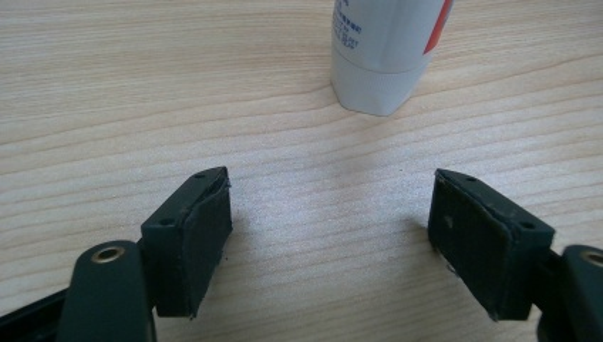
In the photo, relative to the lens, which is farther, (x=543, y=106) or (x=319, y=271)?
(x=543, y=106)

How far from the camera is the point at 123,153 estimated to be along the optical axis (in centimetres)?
12.0

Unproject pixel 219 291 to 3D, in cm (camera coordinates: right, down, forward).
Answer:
(-2.6, 3.8, 9.7)

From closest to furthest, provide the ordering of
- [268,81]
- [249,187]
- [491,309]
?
[491,309]
[249,187]
[268,81]

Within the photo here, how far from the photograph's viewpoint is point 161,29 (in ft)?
0.511

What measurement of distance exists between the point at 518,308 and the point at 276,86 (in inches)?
4.49

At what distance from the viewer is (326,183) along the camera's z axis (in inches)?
4.52

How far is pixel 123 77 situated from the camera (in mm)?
139

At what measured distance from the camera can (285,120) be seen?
0.421ft

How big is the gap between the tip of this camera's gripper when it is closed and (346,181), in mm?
8

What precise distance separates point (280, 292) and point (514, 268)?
6.3 cm

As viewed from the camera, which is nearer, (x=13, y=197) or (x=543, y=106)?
(x=13, y=197)

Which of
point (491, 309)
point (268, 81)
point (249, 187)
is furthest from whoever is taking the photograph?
point (268, 81)

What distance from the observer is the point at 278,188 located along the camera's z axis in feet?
0.372

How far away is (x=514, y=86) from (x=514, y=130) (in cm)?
2.6

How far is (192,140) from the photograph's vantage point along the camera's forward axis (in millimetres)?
123

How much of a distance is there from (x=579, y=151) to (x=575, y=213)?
29 millimetres

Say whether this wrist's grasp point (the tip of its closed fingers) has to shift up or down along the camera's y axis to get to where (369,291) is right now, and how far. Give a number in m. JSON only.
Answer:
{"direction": "down", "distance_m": 0.030}

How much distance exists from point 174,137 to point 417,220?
0.322 ft

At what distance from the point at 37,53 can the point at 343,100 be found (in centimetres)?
14.7

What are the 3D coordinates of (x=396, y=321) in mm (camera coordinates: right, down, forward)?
(28, 45, 93)

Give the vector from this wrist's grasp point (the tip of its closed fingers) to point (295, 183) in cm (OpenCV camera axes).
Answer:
(-1.2, -0.3, 0.1)

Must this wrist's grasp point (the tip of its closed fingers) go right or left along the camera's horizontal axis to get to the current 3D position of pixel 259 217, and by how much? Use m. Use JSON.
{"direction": "left", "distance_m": 0.024}

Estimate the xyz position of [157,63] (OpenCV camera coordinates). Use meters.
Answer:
(-0.068, -0.051, 0.144)

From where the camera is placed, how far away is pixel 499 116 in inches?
5.15

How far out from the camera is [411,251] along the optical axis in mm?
103
